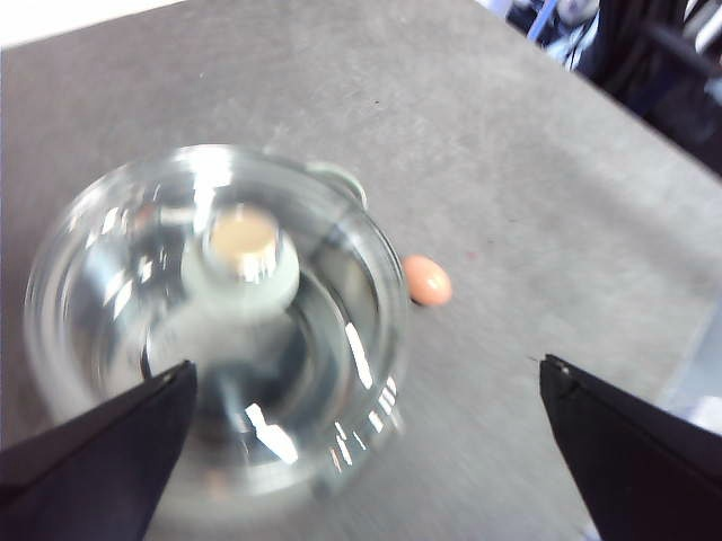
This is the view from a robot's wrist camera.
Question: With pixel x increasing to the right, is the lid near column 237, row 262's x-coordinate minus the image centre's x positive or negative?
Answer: negative

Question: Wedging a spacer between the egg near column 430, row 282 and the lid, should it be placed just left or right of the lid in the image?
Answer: right

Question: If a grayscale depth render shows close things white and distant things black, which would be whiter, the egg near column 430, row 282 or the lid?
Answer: the lid

